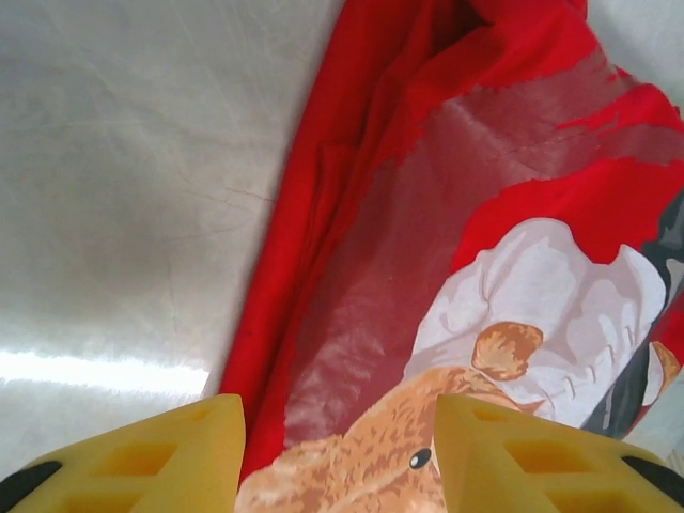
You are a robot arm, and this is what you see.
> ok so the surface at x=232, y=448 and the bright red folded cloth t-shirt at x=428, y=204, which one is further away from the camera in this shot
bright red folded cloth t-shirt at x=428, y=204
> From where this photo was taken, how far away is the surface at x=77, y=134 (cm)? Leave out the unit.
8.6
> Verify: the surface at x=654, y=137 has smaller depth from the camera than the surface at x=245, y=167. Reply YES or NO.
NO
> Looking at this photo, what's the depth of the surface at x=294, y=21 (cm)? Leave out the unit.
10.0
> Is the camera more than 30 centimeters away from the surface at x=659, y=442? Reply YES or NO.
YES
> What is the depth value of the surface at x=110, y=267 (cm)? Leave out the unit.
10.0
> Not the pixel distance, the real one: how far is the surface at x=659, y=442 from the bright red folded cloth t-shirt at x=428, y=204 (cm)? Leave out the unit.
58.6
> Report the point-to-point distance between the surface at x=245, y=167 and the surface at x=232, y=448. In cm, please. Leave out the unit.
6.6
